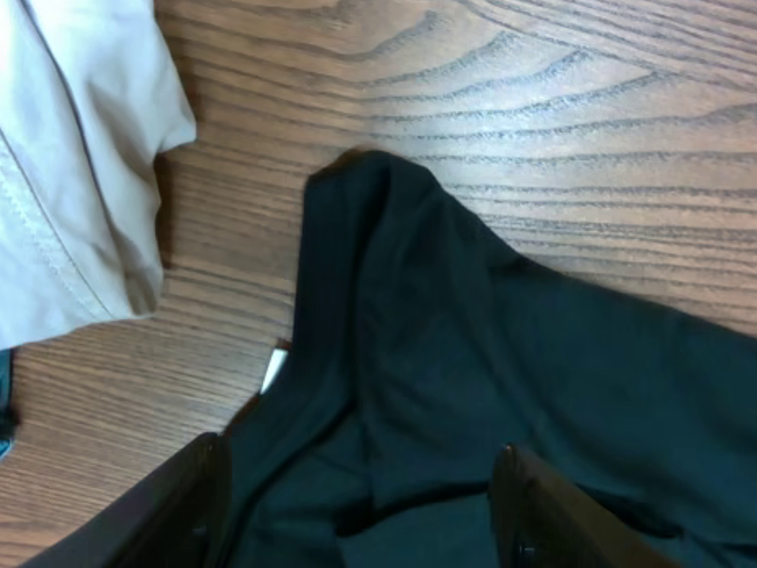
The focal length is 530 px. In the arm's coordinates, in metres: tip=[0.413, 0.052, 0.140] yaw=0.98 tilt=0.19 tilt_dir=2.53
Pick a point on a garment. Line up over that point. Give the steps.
Garment: at (15, 107)
Where the gripper would land: (361, 266)
Gap right in the picture ≈ -0.108 m
Gap up in the picture ≈ 0.064 m
Picture right, in the arm's axes = (cos(yaw), sin(yaw)) = (cos(0.98), sin(0.98)) = (0.557, 0.830)
Picture up, in the arm's axes = (-sin(yaw), cos(yaw)) = (-0.830, 0.557)
Move = gap right × picture right + gap up × picture up = -0.108 × (0.557, 0.830) + 0.064 × (-0.830, 0.557) = (-0.113, -0.054) m
Target = tip + move = (0.413, 0.052) + (-0.113, -0.054) = (0.300, -0.002) m
Length of the move = √((-0.113)² + (-0.054)²) = 0.125 m
Lined up before moving (within 0.02 m)? 0.125 ≥ 0.02, so no
